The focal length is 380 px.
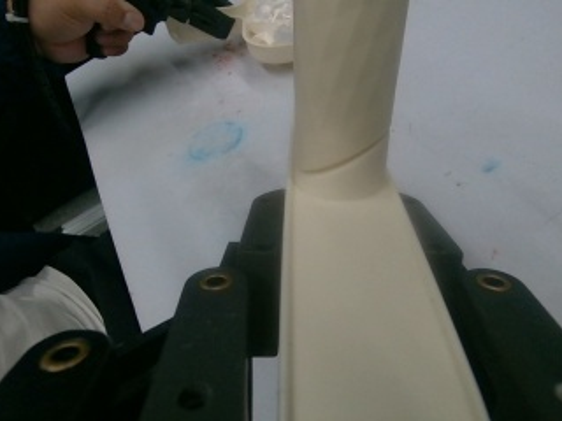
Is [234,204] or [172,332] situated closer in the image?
[172,332]

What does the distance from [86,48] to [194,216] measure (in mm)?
224

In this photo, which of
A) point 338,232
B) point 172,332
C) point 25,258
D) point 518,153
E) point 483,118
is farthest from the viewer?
point 25,258

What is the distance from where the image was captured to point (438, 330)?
0.064 m

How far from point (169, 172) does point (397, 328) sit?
10.95 inches

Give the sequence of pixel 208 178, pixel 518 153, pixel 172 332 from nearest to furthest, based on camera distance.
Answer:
pixel 172 332
pixel 518 153
pixel 208 178

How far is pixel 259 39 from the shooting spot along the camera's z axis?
1.164ft

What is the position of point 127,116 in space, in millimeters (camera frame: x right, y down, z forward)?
(-154, -94, 391)

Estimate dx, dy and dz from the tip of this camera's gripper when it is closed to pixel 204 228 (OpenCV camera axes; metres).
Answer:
(-0.067, 0.004, 0.153)

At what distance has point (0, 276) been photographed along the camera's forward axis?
33.6 cm

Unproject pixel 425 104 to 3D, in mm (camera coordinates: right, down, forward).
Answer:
(106, -78, 272)

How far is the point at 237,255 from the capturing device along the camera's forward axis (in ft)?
0.273

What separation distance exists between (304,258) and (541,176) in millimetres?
194

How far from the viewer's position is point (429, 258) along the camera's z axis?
80mm

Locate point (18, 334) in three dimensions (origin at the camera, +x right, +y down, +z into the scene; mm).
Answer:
(-173, 82, 260)

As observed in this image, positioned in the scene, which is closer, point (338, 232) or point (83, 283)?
point (338, 232)

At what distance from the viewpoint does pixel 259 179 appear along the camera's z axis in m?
0.277

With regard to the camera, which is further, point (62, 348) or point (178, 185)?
point (178, 185)

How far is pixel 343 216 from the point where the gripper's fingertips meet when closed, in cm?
2.2

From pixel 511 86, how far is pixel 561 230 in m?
0.121

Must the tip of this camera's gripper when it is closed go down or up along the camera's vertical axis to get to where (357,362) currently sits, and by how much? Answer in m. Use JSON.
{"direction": "down", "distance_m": 0.016}

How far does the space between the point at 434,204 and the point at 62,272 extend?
0.307 meters

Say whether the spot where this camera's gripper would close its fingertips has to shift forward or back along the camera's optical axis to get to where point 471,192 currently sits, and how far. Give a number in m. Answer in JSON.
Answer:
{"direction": "forward", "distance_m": 0.105}

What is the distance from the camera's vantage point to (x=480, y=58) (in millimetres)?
286

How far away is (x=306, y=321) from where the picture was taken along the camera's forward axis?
2.71 inches

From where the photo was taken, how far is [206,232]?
262mm
